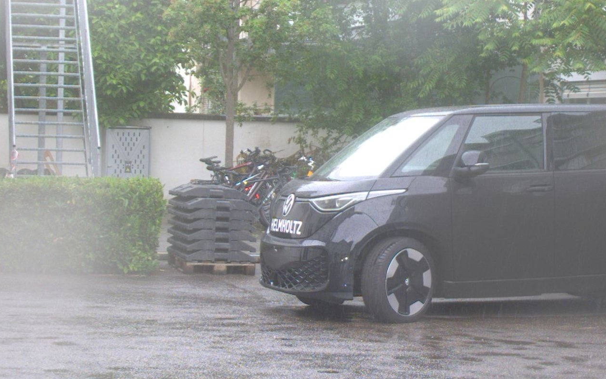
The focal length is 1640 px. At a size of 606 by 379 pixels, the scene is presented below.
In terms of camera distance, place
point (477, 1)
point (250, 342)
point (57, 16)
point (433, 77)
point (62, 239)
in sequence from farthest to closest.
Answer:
point (57, 16), point (433, 77), point (477, 1), point (62, 239), point (250, 342)

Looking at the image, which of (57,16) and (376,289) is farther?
(57,16)

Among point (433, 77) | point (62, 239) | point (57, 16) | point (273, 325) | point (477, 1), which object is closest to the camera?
point (273, 325)

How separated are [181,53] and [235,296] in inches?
593

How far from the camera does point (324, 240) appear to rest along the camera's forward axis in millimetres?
13855

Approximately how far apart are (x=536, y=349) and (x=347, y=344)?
55.2 inches

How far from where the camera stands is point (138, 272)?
57.6 feet

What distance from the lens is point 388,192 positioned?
13843 mm

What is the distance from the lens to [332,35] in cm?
2681

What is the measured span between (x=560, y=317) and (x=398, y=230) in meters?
1.58

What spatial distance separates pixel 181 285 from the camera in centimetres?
1614

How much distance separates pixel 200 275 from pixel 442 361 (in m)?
7.07

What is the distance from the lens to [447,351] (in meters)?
11.8

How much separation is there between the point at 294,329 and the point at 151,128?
17931 millimetres

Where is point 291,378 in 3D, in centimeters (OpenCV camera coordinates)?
(-7, 115, 1007)

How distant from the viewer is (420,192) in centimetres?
1388

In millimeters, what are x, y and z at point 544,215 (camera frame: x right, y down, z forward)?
(2084, 223, 14237)

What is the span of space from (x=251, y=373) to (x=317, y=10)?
17.4 metres

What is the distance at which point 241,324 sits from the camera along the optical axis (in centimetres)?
1273

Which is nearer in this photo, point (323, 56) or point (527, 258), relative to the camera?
point (527, 258)

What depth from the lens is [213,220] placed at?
1808 centimetres

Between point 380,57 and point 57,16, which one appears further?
point 57,16

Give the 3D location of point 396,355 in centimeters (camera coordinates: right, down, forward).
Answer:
(64, 113, 1128)
